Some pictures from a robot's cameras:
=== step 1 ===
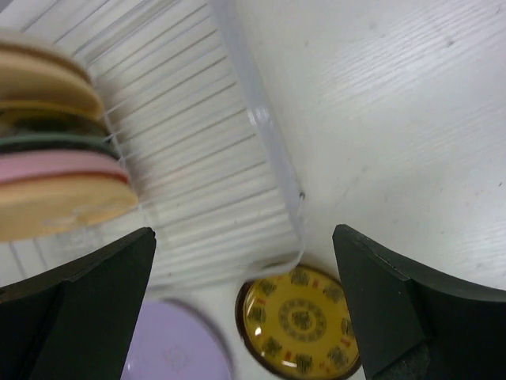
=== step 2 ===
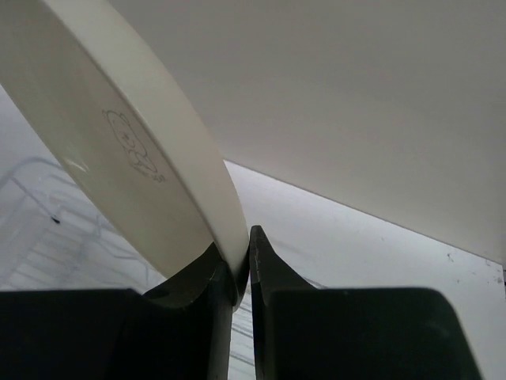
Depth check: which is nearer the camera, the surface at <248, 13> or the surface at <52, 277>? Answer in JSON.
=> {"value": "surface at <248, 13>"}
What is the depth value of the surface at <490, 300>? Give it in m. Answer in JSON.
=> {"value_m": 0.525}
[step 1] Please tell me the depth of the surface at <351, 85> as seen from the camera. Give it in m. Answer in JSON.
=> {"value_m": 0.292}
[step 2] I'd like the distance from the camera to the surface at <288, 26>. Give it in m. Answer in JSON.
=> {"value_m": 0.293}
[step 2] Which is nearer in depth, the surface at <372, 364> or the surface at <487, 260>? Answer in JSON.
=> {"value": "surface at <372, 364>"}
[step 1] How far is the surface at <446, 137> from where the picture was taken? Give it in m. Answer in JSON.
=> {"value_m": 0.273}
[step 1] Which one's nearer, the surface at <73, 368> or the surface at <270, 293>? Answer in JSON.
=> {"value": "surface at <73, 368>"}
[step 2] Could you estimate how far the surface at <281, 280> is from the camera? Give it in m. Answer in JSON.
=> {"value_m": 0.082}
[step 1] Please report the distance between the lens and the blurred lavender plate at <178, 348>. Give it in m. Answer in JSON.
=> {"value_m": 0.420}
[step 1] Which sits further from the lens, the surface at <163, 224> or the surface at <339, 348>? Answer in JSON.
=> {"value": "surface at <163, 224>"}
